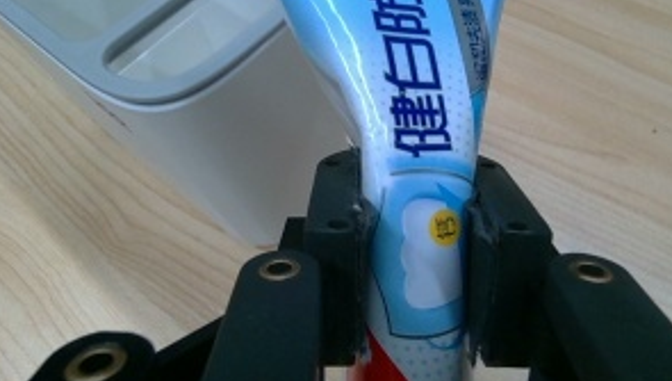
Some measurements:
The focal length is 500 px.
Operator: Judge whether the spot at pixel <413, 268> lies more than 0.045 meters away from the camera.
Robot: yes
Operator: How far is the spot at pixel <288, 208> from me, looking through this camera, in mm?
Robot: That's 205 millimeters.
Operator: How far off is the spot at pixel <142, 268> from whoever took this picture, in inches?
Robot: Somewhere near 9.2 inches.
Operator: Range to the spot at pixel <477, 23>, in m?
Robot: Estimated at 0.092 meters.
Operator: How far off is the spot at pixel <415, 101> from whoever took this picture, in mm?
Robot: Its depth is about 89 millimeters.
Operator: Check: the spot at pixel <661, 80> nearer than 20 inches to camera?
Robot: yes
